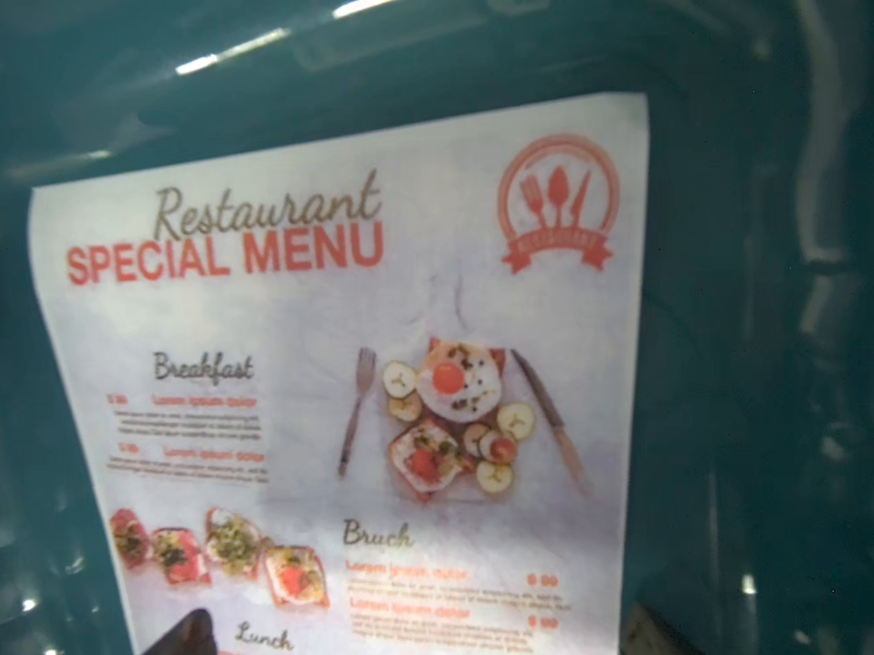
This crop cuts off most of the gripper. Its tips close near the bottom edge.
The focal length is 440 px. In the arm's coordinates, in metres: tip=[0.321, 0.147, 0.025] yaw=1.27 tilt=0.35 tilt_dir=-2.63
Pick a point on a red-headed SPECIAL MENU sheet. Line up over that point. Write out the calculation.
Red-headed SPECIAL MENU sheet: pixel (345, 323)
Where the gripper would land: (425, 621)
Offset right in the picture ≈ -0.017 m
Offset up in the picture ≈ 0.062 m
Picture right, in the arm's axes = (cos(yaw), sin(yaw)) = (cos(1.27), sin(1.27)) = (0.296, 0.955)
Picture up, in the arm's axes = (-sin(yaw), cos(yaw)) = (-0.955, 0.296)
Move = offset right · picture right + offset up · picture up = -0.017 · (0.296, 0.955) + 0.062 · (-0.955, 0.296) = (-0.064, 0.002) m
New position = tip + move = (0.321, 0.147) + (-0.064, 0.002) = (0.257, 0.149) m
Distance to move = √((-0.064)² + 0.002²) = 0.064 m
Lined up already (within 0.02 m)? 0.064 ≥ 0.02, so no
